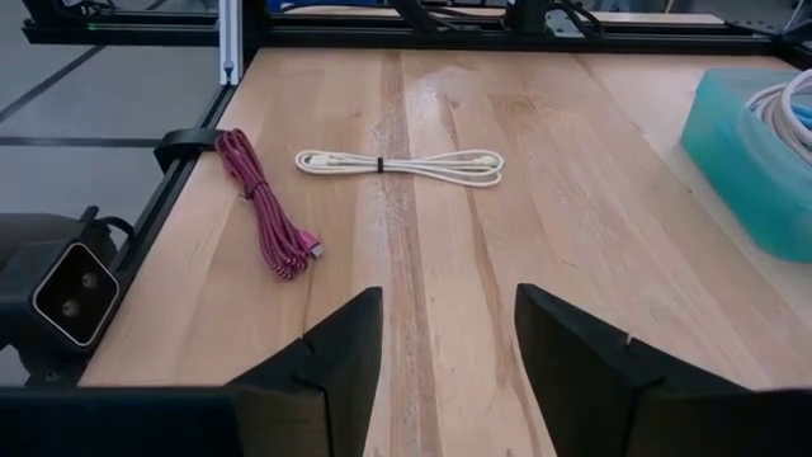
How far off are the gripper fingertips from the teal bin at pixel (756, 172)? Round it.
Roughly 33 cm
